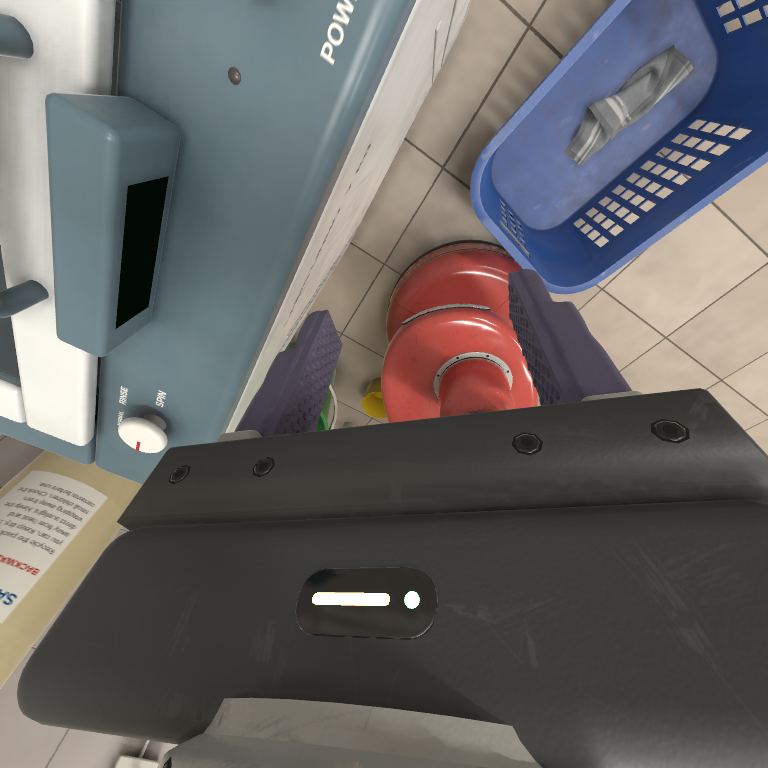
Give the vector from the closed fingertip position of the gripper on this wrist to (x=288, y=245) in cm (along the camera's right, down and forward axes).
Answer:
(-6.6, -4.4, 3.7)

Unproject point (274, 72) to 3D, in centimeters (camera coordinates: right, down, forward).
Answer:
(-4.5, -12.8, 14.1)

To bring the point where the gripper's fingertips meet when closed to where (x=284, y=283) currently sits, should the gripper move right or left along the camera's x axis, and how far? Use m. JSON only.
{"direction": "left", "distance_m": 0.074}

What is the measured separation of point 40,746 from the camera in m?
0.738

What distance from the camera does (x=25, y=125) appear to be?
0.148m

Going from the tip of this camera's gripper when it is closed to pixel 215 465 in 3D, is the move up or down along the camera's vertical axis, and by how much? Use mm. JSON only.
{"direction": "down", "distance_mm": 49}

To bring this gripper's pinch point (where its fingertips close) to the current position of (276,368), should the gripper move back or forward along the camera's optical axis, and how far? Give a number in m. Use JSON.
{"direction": "back", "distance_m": 0.026}

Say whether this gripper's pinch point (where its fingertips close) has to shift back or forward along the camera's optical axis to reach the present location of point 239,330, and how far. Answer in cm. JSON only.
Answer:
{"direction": "forward", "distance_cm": 7.3}

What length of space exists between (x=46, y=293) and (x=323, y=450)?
0.234m

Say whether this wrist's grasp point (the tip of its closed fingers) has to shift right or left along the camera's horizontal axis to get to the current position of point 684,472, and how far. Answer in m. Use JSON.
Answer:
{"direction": "right", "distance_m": 0.027}

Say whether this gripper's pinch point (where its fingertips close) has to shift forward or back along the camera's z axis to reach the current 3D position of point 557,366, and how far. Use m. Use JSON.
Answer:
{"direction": "back", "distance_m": 0.061}

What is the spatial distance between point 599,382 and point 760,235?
1330mm

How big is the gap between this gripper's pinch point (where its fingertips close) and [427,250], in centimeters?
96.2

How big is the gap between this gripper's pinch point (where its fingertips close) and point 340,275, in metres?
1.020

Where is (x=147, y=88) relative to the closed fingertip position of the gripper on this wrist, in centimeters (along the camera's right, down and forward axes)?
(-11.7, -9.7, 0.0)

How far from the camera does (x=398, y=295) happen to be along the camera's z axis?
38.40 inches

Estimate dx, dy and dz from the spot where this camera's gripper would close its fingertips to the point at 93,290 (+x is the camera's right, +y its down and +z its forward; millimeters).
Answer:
(-152, -13, 13)

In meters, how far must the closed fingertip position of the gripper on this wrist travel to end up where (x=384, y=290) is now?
1.010

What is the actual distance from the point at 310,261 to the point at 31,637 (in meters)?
0.950

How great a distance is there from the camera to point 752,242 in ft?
3.043
